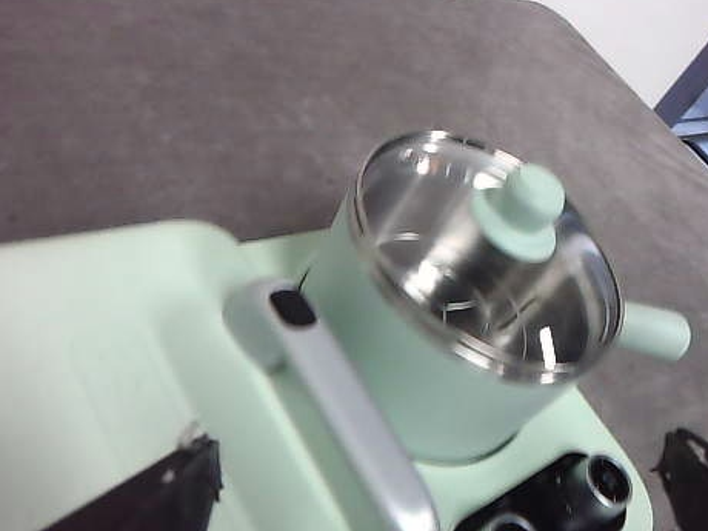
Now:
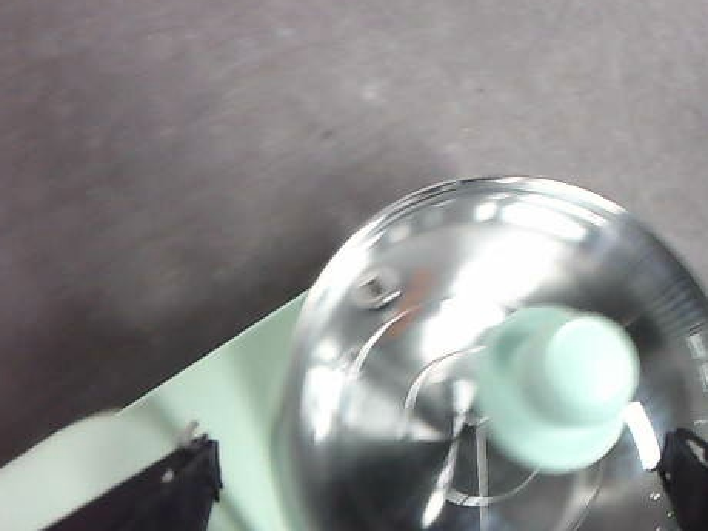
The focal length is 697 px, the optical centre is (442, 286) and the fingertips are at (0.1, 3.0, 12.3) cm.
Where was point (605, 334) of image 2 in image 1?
[547, 175]
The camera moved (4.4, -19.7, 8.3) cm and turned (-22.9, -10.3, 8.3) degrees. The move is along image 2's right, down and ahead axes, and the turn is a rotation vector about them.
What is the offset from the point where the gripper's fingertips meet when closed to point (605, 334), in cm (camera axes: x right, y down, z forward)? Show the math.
Same point in image 1: (547, 175)
Lens distortion: small
With the camera's turn undone = (547, 175) rotated by (22.9, 10.3, -8.3) degrees = (667, -192)
Shift in y = -192 - 334 = -526 px
Pixels from centre = -192 - 286 = -478 px
Depth = (focal length × move down - pixels from centre × move ahead) / shift = (697 × (-19.7) - (-478) × 8.3) / (-526) = (-13730.9 - (-3967.4)) / (-526) = -9763.5 / (-526) = 18.6 cm
Right of the camera = (x - centre x) × depth / focal length = (605 - 442) × 18.6 / 697 = 4.3 cm
Down from the camera = (y - centre y) × depth / focal length = (334 - 286) × 18.6 / 697 = 1.3 cm
Offset = (right, down, depth) - fingertips = (4.3, 1.3, 18.6) - (0.1, 3.0, 12.3) = (4.2, -1.7, 6.3) cm
Between the fingers? no
